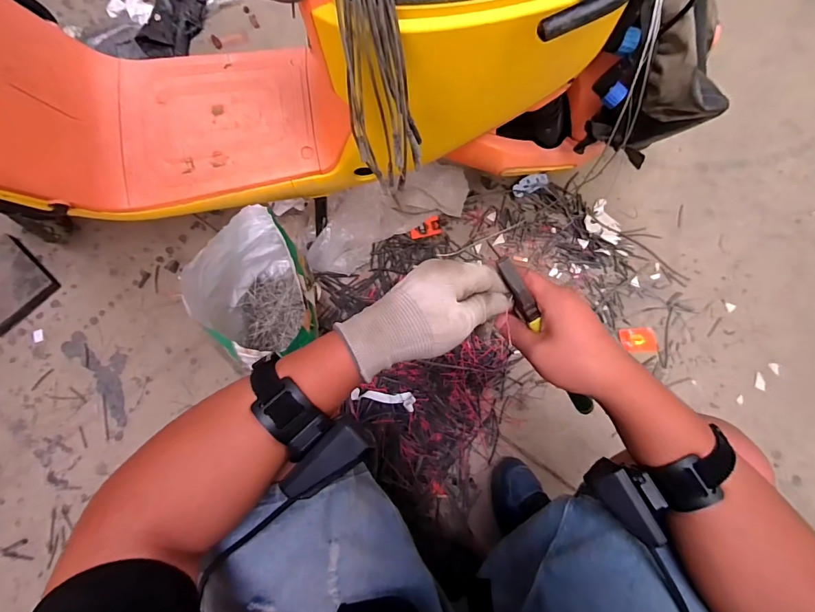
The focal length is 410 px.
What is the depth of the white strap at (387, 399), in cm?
80.5
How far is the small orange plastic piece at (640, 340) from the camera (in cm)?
86.6
